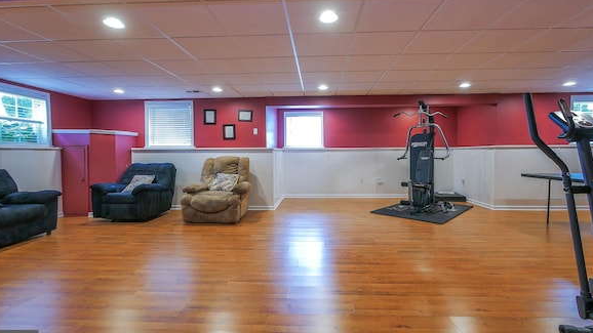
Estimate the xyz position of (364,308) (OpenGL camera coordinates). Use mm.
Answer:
(476, -987, -1931)

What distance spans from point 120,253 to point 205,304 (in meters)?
1.66

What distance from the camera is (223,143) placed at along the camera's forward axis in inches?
248

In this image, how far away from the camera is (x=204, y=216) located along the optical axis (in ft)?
14.3

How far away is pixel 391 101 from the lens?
579 cm

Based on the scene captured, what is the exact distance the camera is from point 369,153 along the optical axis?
6577 mm

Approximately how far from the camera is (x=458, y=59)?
3578 mm

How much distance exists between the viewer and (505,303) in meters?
1.95

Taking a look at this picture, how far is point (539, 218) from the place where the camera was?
4.31 metres

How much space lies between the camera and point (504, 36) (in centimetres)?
283

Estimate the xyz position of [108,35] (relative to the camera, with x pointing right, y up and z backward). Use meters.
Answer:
(-1.90, 1.33, -2.91)

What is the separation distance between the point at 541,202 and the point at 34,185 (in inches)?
343

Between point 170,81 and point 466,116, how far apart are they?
21.2ft

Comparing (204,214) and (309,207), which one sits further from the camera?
(309,207)

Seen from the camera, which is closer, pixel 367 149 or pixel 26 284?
pixel 26 284

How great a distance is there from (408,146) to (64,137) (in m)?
6.20

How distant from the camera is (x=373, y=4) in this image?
2265 millimetres

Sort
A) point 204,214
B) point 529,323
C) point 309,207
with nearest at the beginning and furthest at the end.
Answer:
point 529,323 → point 204,214 → point 309,207

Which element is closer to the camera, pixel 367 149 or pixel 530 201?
pixel 530 201

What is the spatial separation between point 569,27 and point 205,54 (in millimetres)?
3846

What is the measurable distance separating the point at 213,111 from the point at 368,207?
12.8 feet

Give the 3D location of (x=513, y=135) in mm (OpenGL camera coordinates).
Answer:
(4504, 638, -5640)

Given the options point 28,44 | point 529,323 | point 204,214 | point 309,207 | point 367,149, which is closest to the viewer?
point 529,323
